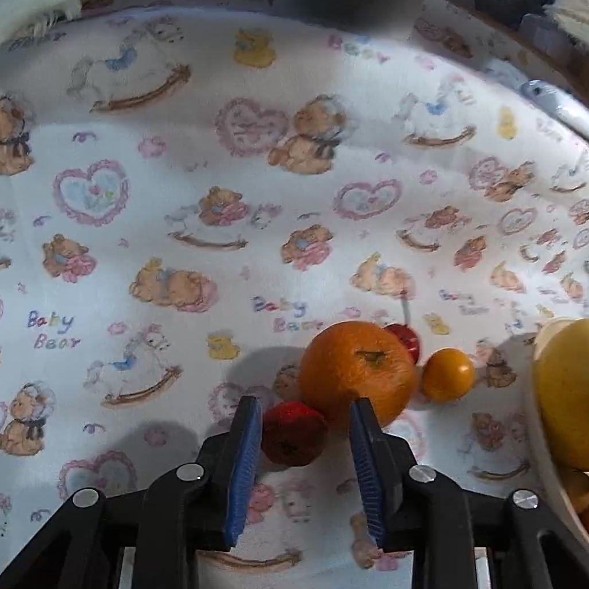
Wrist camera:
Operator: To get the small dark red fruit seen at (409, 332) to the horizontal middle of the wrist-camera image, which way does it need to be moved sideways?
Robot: left
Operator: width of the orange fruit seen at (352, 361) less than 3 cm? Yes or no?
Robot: No.
